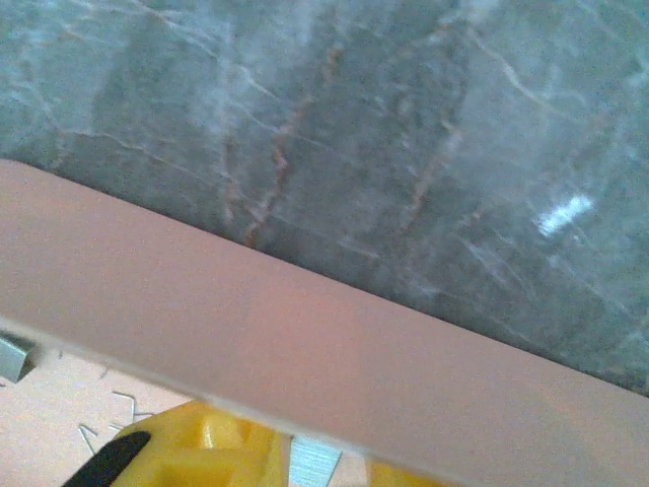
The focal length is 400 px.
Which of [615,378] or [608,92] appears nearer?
[608,92]

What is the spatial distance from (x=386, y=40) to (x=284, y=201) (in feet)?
0.109

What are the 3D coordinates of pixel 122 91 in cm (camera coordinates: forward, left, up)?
(7.2, 3.8, 2.7)

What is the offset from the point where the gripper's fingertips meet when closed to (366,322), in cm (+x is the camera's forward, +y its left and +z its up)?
(-2.5, -0.6, 2.1)

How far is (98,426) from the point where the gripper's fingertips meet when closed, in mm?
65

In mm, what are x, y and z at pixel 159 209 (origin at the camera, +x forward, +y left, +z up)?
(80, 34, 6)

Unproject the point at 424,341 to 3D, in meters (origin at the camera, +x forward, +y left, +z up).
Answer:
(0.069, -0.017, -0.018)

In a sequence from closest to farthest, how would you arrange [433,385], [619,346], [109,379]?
[433,385]
[619,346]
[109,379]

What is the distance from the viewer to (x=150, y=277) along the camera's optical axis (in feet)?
0.194

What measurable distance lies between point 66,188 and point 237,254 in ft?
0.118

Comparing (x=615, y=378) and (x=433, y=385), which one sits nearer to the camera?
(x=433, y=385)

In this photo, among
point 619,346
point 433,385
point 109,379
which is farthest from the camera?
point 109,379

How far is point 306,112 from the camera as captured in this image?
0.229ft

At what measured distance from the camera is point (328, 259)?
3.17 inches

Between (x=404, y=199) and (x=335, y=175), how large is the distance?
0.014 metres

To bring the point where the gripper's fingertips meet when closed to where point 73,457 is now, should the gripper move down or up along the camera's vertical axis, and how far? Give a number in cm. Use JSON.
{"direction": "down", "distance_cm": 2.6}

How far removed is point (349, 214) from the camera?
0.250ft

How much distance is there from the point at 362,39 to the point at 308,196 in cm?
2.9

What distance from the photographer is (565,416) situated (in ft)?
0.211

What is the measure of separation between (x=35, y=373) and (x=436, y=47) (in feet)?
0.394

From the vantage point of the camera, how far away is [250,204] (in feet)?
0.255

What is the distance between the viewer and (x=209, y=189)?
0.077m

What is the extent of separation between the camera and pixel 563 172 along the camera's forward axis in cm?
6.9

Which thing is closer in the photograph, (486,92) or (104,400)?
(486,92)

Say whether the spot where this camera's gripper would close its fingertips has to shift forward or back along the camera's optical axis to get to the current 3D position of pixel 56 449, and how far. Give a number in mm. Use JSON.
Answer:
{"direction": "forward", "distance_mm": 17}

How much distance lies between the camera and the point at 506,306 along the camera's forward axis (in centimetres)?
8.0
